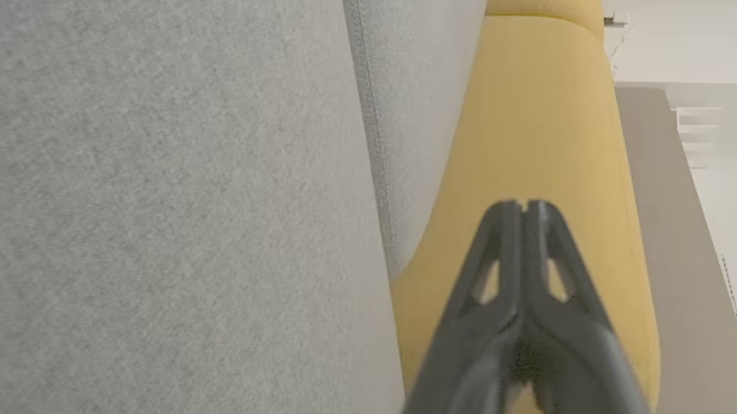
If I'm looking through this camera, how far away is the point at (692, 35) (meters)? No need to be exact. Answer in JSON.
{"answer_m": 2.11}

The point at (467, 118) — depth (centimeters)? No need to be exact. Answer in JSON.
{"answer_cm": 119}

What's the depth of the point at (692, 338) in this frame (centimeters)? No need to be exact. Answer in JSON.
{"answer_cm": 111}

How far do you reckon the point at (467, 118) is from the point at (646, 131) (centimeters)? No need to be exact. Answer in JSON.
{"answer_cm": 78}

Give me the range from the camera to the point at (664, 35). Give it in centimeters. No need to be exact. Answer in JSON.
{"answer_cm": 214}

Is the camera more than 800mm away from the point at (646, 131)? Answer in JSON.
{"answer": true}

